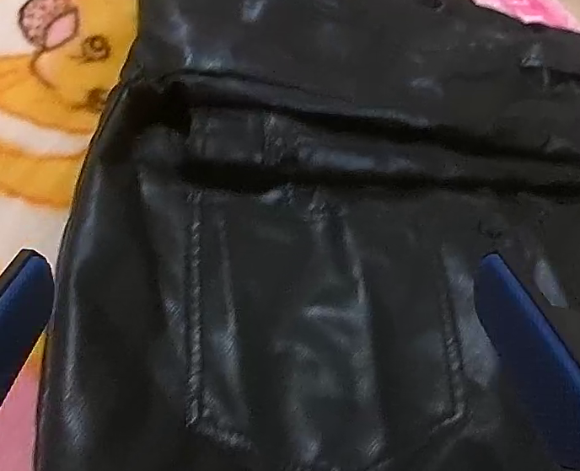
From the camera's point of view, is the surface at [77, 366] or the black leather jacket at pixel [346, 253] farther away?
the black leather jacket at pixel [346, 253]
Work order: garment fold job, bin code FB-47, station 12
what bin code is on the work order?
The bin code is FB-47.
0.1 meters — is the surface at [224, 153] closer than that to the camera? Answer yes or no.
no
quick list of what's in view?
Shiny black garment, printed fabric, two blue gripper fingers
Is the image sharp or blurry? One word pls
Blurry
From where this photo was taken, how far away is the surface at [358, 41]? Give it in meters.
approx. 0.345 meters
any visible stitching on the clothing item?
Yes, around the pocket
